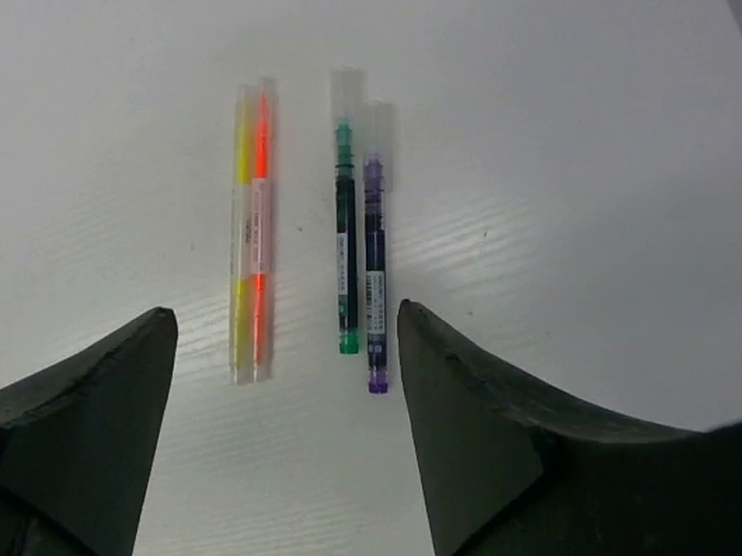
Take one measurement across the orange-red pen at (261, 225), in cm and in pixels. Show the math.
Actual span ≈ 15.3 cm
Edges: (260, 379), (263, 80)
Span in the image = √((263 - 260)² + (379 - 80)²) = 299 px
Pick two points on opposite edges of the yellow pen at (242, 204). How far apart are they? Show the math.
Actual span ≈ 15.3 cm
Edges: (241, 382), (244, 86)
Span in the image = √((244 - 241)² + (382 - 86)²) = 296 px
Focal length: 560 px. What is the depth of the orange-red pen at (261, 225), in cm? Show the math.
Distance from the camera = focal length · actual span / span in the image = 560 · 15.3 / 299 = 28.7 cm
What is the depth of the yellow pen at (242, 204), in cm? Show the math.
Distance from the camera = focal length · actual span / span in the image = 560 · 15.3 / 296 = 28.9 cm
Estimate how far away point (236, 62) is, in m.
0.293
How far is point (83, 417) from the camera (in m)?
0.088
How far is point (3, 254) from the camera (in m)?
0.309
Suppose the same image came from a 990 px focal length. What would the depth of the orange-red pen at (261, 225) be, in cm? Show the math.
Distance from the camera = focal length · actual span / span in the image = 990 · 15.3 / 299 = 50.7 cm
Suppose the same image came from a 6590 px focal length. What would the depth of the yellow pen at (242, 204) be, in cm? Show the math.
Distance from the camera = focal length · actual span / span in the image = 6590 · 15.3 / 296 = 340.6 cm
